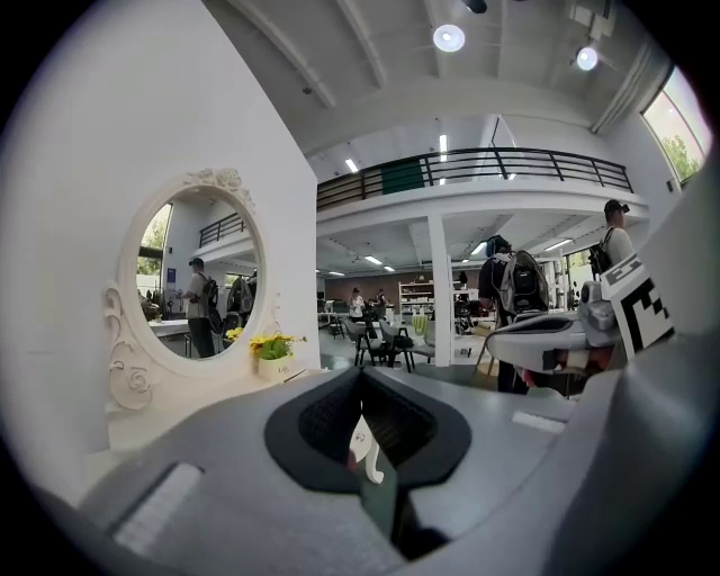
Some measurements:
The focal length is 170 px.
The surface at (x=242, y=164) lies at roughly 0.51m from the camera.
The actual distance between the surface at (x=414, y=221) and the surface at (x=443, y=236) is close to 0.60m.
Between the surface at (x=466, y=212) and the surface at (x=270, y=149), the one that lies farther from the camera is the surface at (x=466, y=212).
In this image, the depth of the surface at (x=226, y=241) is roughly 0.52m.
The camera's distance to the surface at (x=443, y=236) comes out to 2.33m.
